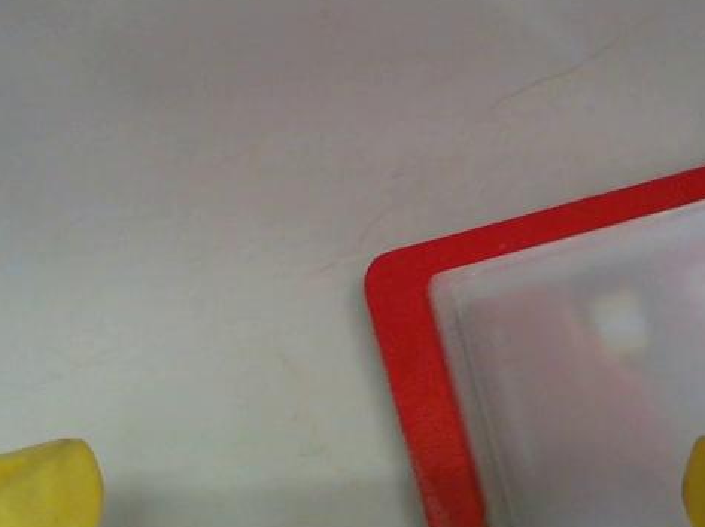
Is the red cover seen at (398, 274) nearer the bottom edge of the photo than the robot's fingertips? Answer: no
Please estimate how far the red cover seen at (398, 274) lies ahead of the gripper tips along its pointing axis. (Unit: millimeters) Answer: 32
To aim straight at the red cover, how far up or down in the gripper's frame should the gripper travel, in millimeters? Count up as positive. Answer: 18
